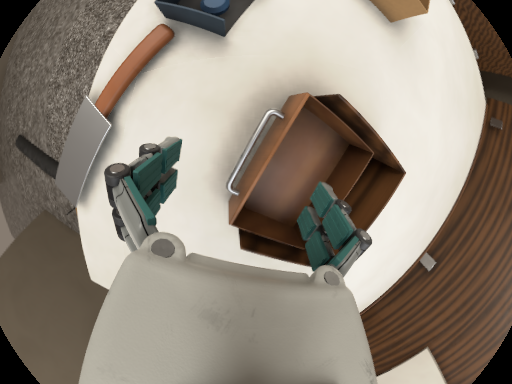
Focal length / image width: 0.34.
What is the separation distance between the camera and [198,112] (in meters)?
0.188

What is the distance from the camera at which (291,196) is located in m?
0.253

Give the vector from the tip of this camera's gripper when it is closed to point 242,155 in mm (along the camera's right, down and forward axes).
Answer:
(-6, -31, 32)

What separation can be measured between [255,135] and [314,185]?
0.417 feet

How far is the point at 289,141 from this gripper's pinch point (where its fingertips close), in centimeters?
10.3

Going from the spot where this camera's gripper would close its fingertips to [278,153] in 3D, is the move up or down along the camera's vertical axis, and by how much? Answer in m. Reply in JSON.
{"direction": "up", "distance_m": 0.043}

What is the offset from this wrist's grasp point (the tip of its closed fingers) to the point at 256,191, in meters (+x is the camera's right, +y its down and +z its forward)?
(0.009, 0.006, 0.092)

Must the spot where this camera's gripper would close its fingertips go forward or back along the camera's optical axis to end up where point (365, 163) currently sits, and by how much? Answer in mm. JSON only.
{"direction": "forward", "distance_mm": 40}

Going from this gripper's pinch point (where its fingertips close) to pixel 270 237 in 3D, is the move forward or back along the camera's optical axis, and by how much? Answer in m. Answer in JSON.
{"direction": "forward", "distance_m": 0.066}

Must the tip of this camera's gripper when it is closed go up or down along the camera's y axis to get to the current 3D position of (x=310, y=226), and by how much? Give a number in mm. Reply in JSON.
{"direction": "down", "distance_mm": 36}

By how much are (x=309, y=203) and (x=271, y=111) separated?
15.7 cm

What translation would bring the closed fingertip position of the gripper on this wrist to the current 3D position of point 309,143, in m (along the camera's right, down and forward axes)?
(0.080, -0.058, 0.072)

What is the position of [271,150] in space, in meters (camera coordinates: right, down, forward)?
(0.015, -0.040, 0.165)

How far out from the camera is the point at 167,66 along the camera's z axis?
153mm

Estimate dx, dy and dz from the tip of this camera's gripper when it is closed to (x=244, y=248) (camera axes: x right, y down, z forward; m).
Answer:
(-0.004, 0.070, 0.038)

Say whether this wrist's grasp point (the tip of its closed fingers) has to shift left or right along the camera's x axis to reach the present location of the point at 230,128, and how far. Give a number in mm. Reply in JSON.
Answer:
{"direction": "left", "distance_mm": 23}

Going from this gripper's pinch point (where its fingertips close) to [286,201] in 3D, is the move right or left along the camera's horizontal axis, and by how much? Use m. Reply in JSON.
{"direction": "right", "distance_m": 0.054}

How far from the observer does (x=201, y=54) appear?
0.155 meters

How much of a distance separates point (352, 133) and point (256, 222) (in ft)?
0.540

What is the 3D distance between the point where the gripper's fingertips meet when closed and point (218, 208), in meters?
0.116
